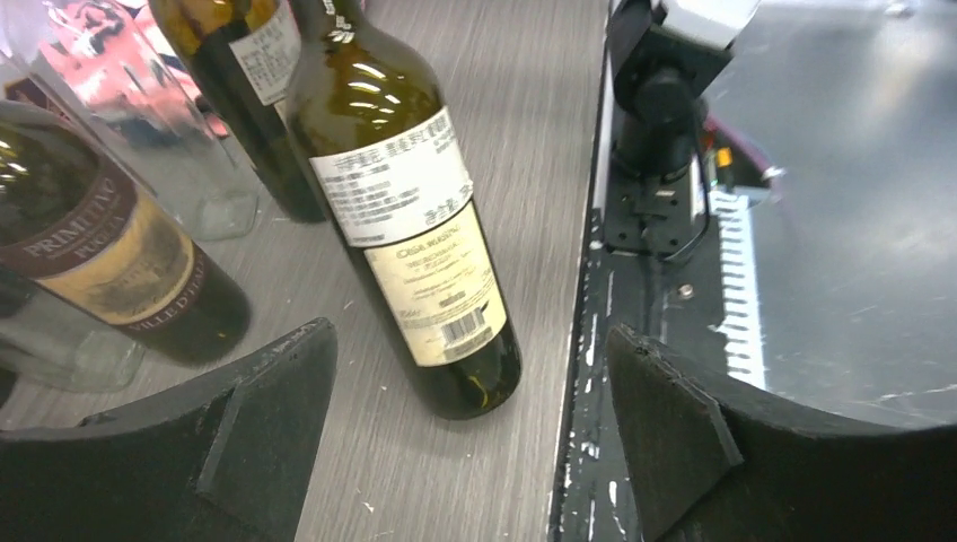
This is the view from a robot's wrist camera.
Prompt: Check the distance from my fingertips to the labelled bottle @ 230,36. Tell me briefly.
Response: Around 24.7 cm to the labelled bottle @ 230,36.

Prompt: In which direction and by how much should the end effector translate sideways to align with the pale printed label @ 433,273? Tell me briefly.
Response: Estimate: 1.9 cm to the left.

Prompt: how far from the wine bottle @ 90,242 are the gripper tips right now
Tell me briefly.
Response: roughly 21.9 cm

Prompt: how far till the fingertips are even with the pale printed label @ 433,273
Tell me briefly.
Response: Roughly 6.9 cm ahead of the tips.

